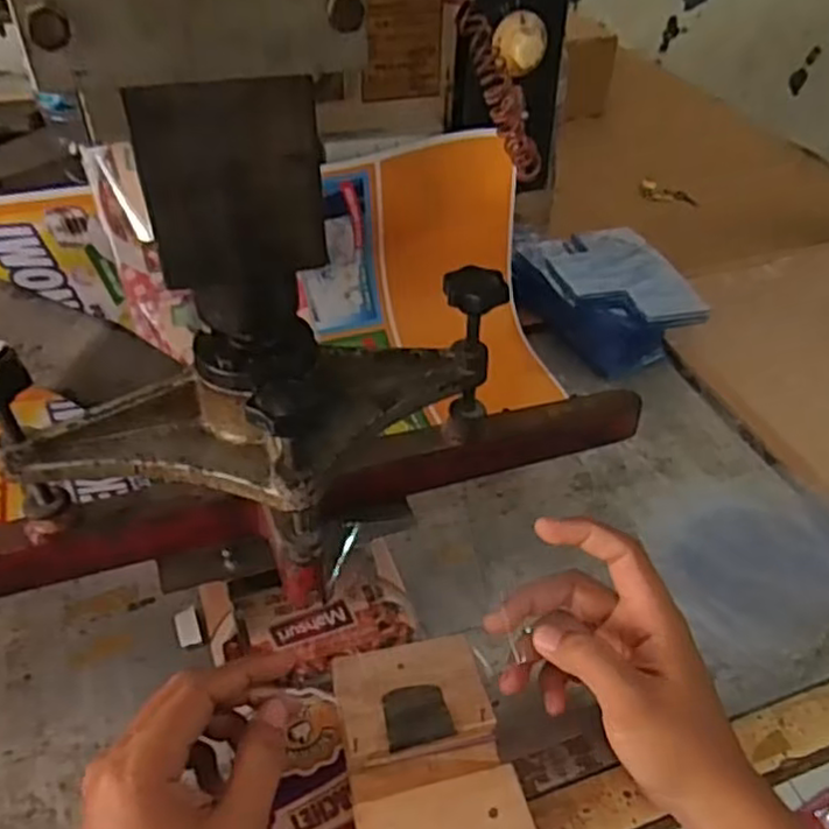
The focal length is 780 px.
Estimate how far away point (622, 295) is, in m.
0.703
